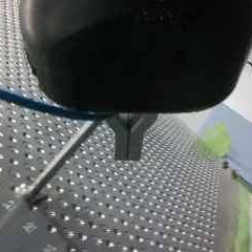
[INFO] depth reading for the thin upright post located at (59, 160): 22.2 cm
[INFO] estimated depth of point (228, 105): 133.4 cm
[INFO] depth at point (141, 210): 33.4 cm
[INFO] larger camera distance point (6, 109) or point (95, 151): point (95, 151)
